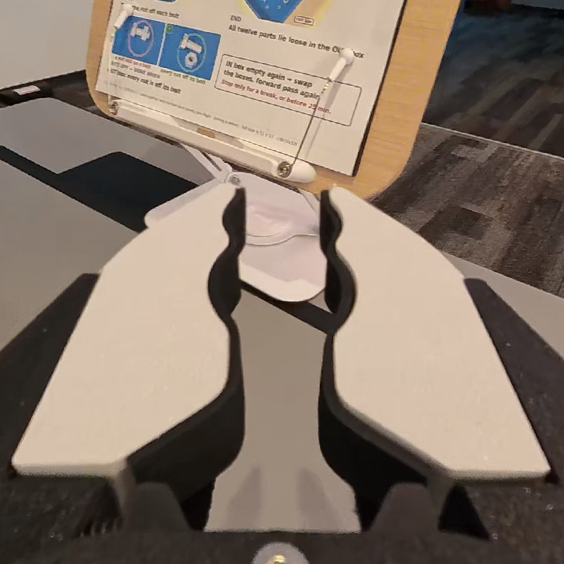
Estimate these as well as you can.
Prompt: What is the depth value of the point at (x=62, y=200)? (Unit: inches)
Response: About 22.7 inches.

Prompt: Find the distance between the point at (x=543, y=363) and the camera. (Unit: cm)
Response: The camera is 7.8 centimetres from the point at (x=543, y=363).

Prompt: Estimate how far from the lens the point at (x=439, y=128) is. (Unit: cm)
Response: Around 273.5 centimetres.

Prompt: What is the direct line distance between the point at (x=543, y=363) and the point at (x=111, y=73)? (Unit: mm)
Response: Approximately 472 millimetres.

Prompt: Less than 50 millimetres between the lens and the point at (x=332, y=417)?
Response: nope

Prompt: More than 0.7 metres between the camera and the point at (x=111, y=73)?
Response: nope

